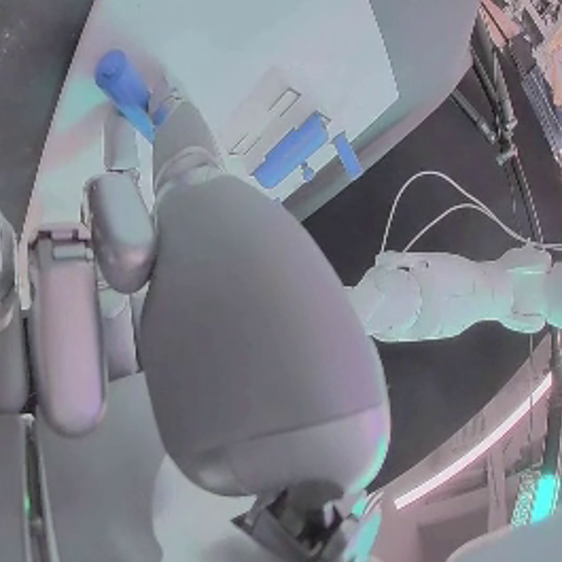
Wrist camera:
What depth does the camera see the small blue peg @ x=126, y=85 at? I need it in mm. 86 mm
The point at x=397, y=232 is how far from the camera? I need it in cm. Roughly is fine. 80 cm
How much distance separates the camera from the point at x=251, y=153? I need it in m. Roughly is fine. 0.20 m
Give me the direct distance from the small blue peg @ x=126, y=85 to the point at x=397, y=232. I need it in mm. 812 mm
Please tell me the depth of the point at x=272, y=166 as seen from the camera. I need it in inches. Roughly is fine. 8 in
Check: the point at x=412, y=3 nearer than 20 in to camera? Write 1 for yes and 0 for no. 1
